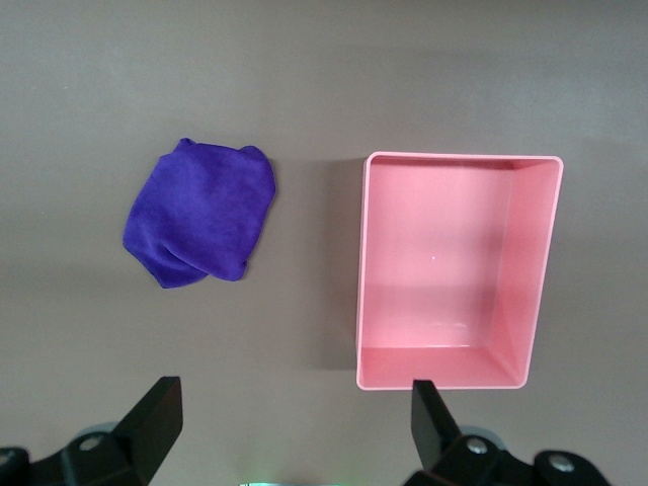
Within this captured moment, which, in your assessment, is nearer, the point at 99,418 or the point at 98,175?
the point at 98,175

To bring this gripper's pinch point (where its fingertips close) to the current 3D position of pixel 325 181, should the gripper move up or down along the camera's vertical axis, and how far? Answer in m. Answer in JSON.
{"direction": "up", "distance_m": 0.150}

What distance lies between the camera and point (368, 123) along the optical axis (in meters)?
0.54

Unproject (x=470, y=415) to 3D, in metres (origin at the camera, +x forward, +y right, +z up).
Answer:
(0.666, 0.246, -0.293)

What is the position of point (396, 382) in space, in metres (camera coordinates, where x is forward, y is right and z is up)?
(0.543, 0.097, -0.191)

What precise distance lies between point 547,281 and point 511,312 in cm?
9.5

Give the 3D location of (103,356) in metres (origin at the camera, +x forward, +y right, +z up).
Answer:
(0.616, -0.353, -0.178)

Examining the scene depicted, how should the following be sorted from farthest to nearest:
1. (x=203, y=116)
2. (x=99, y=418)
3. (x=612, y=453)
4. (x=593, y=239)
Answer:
(x=612, y=453) → (x=99, y=418) → (x=593, y=239) → (x=203, y=116)

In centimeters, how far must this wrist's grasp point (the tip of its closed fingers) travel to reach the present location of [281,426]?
55.7

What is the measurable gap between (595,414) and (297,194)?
63.9 cm

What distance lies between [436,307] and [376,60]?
1.220ft

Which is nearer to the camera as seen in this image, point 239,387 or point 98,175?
point 98,175

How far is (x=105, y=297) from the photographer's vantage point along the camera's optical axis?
59.3cm

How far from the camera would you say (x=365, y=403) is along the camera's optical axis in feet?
2.14

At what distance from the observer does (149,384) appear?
2.069 feet

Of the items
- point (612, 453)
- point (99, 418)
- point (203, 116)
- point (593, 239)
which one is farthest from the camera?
point (612, 453)

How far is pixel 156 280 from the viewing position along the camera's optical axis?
590 millimetres

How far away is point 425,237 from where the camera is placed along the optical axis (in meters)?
0.58

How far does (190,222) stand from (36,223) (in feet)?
0.74

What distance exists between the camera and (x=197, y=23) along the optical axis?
506 mm

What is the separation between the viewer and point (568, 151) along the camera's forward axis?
0.56 m

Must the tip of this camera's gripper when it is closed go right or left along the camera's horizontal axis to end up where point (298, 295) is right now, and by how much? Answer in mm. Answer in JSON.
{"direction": "left", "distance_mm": 33}

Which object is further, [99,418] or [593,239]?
[99,418]

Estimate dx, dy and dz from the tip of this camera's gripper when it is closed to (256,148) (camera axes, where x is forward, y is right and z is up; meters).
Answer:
(0.383, -0.087, 0.194)

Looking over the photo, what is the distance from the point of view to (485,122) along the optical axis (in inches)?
21.60

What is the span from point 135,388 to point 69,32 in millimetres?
525

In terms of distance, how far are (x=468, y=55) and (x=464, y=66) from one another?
0.58 inches
